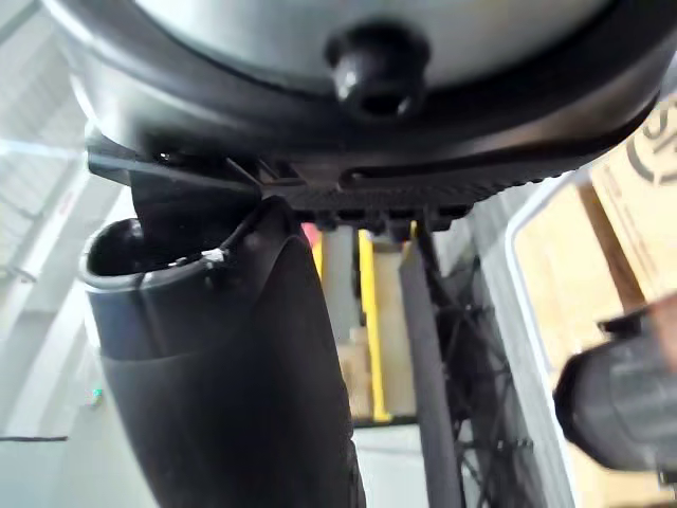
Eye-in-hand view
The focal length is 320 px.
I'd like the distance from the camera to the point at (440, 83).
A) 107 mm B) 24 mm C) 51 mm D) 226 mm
C) 51 mm
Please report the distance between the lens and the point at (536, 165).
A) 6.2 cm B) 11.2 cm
A) 6.2 cm
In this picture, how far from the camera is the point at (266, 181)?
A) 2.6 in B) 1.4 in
A) 2.6 in
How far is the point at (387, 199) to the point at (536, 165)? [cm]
3.0 cm
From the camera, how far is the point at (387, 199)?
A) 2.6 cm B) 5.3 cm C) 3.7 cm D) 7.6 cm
D) 7.6 cm
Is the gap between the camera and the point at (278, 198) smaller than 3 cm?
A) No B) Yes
A) No
